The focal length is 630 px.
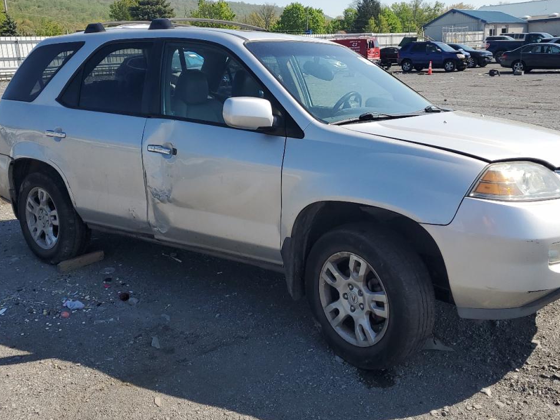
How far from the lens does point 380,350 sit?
138 inches

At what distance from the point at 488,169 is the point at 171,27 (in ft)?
9.47

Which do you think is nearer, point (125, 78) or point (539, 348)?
point (539, 348)

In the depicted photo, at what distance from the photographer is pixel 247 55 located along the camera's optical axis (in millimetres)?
4190

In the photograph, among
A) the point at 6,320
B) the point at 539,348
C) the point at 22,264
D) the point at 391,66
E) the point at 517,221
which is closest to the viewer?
the point at 517,221

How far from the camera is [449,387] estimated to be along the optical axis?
348 cm

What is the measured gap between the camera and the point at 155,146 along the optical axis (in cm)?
445

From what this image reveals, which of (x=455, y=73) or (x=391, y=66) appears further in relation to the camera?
(x=391, y=66)

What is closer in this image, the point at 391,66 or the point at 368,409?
the point at 368,409

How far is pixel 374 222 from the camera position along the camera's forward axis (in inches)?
143

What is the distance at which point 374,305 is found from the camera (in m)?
3.55

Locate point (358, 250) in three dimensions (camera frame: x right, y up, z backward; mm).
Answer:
(436, -221, -3479)

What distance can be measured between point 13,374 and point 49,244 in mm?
1910

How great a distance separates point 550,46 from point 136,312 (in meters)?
30.1

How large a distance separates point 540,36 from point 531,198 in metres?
40.6

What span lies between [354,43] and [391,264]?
1313 inches

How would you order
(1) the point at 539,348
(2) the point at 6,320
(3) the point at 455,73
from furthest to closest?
(3) the point at 455,73
(2) the point at 6,320
(1) the point at 539,348

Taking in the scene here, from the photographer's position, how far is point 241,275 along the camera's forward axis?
5.20 meters

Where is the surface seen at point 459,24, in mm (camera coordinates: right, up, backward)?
(21456, 22231, -74850)

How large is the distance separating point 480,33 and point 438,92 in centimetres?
4973

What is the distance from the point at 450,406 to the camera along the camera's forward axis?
10.8 feet

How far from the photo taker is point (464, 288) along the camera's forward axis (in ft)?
10.7

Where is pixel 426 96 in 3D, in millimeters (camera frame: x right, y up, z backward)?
(4750, 3681, -20282)
